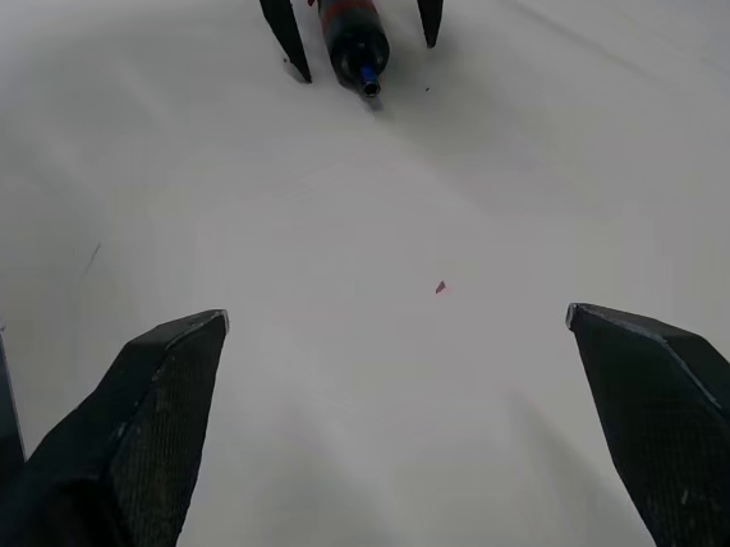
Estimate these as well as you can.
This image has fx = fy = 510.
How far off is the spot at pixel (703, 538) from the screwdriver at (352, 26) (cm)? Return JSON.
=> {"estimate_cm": 27.2}
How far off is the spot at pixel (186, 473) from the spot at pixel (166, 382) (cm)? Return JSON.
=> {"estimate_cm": 1.6}
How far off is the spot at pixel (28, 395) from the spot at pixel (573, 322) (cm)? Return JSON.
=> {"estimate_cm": 19.6}
